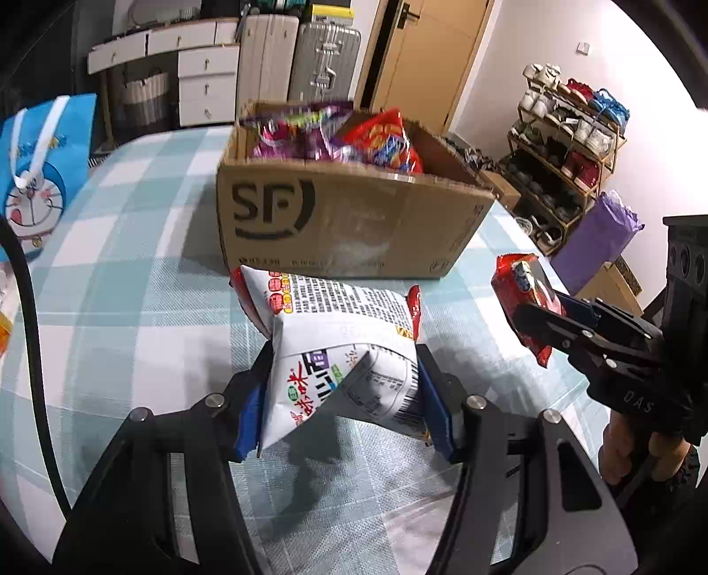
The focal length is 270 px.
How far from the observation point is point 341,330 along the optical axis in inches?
3.72

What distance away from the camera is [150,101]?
1.055 meters

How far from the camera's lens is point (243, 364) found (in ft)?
0.579

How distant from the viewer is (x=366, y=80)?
67.62 inches

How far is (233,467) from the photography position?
0.130 m

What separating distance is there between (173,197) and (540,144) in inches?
80.11

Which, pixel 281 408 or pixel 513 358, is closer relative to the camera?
pixel 281 408

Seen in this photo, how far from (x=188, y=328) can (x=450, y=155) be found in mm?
286

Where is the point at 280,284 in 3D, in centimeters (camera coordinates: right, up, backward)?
(-2.5, -0.1, -10.4)

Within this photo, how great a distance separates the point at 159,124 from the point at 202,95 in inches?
14.05

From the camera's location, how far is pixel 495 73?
1539 millimetres

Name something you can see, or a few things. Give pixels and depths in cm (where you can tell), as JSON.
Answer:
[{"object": "open cardboard box", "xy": [354, 221], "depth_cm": 18.4}, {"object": "shoe rack", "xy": [571, 133]}]

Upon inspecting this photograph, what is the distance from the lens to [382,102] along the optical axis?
70.39 inches

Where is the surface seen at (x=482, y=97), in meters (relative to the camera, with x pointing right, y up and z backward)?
(1.207, 1.623, -1.768)

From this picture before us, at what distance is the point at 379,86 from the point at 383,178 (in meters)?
2.074

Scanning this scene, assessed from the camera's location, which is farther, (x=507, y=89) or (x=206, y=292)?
(x=507, y=89)

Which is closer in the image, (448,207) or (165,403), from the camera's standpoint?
(165,403)

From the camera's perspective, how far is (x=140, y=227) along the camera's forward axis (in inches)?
9.06
